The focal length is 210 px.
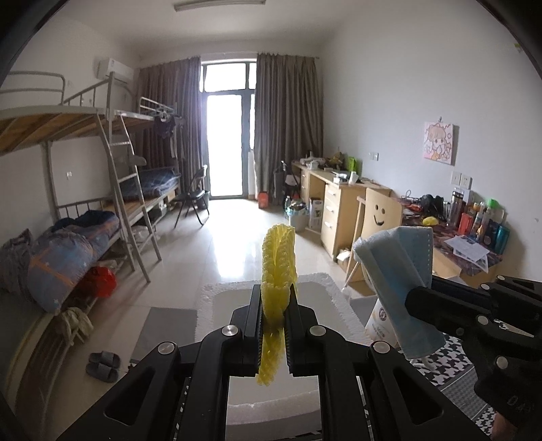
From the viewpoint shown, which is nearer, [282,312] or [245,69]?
[282,312]

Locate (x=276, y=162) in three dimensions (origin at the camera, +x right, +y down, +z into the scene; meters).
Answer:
(0.067, -1.265, 3.431)

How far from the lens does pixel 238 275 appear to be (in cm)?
178.4

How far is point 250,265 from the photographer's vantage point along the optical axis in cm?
192.0

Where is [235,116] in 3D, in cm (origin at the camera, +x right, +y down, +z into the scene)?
(-64.6, -209.6, 320.8)

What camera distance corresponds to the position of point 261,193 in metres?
3.318

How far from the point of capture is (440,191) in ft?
3.694

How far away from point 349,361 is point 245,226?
8.745 feet

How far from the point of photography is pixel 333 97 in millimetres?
2687

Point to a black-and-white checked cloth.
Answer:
(451, 356)

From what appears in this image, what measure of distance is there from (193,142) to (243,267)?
2.453 metres

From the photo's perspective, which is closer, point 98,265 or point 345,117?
point 98,265

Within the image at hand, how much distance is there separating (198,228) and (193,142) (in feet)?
5.146

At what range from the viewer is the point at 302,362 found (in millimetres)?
63

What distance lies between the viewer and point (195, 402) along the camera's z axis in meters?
0.040

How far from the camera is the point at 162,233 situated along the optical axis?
2430mm

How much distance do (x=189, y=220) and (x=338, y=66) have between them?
10.660 ft

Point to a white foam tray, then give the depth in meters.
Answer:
(217, 292), 0.244 meters

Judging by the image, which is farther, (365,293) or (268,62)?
(268,62)
